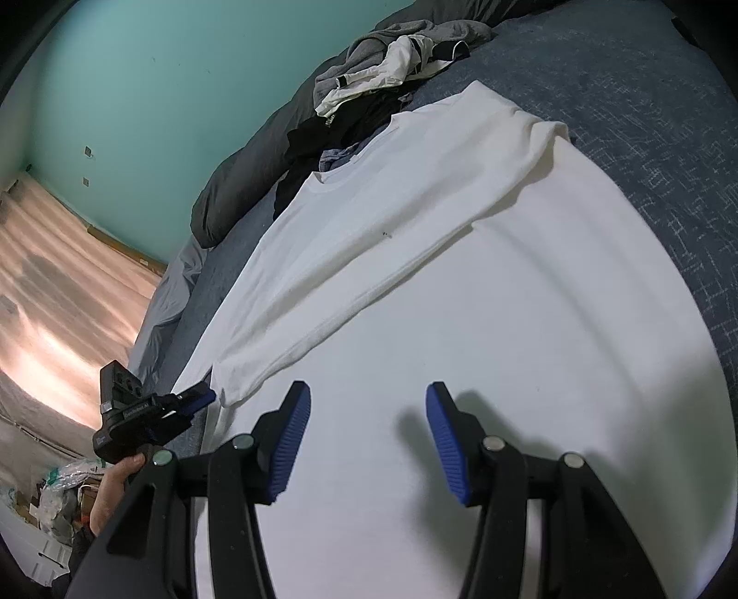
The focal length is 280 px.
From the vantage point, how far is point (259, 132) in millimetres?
783

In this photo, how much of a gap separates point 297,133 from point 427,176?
1.690ft

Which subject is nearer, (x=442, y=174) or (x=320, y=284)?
(x=442, y=174)

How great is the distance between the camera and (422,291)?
0.173 meters

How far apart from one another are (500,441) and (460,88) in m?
0.457

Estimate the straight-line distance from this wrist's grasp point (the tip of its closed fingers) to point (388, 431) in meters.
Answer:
0.028

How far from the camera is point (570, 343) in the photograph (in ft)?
0.322

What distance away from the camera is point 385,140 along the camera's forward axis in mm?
356

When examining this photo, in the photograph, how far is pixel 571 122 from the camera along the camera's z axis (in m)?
0.142

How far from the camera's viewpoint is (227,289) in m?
0.576

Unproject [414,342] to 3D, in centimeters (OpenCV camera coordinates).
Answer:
(2.5, 1.3, 15.9)

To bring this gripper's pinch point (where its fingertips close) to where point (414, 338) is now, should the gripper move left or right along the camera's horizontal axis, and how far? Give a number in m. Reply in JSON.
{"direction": "right", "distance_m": 0.024}

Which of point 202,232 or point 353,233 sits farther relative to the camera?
point 202,232

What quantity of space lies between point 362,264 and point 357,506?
16.9cm

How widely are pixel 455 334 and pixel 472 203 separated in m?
0.091

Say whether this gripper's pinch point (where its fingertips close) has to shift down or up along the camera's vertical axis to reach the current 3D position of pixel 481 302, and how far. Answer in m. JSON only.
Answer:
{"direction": "up", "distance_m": 0.045}

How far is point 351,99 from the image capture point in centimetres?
46.2

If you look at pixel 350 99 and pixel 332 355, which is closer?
pixel 332 355

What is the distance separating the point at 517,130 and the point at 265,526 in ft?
1.174

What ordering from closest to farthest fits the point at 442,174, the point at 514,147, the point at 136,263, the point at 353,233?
the point at 514,147
the point at 442,174
the point at 353,233
the point at 136,263

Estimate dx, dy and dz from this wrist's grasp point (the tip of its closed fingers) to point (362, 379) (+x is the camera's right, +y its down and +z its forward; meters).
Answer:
(-0.006, 0.001, 0.045)

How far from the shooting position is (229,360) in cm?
34.9

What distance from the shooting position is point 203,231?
103.6 cm

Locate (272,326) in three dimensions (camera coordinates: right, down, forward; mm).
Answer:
(-103, 8, 294)

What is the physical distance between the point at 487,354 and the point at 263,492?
0.108 metres

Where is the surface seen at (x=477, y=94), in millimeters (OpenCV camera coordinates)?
(121, -251, 230)

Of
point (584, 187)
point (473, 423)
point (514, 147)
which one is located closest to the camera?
point (473, 423)
